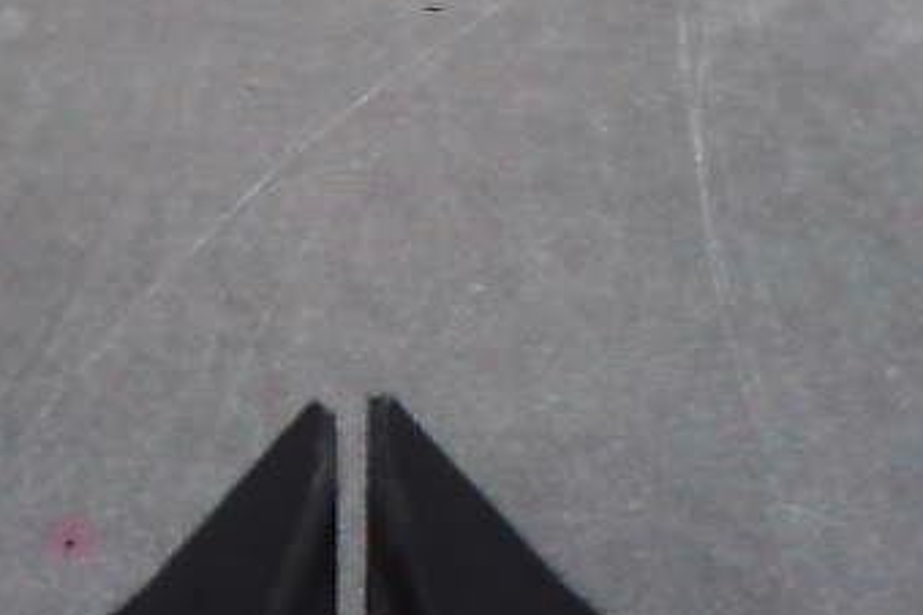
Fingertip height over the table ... 117 millimeters
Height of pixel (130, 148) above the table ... 0 millimeters
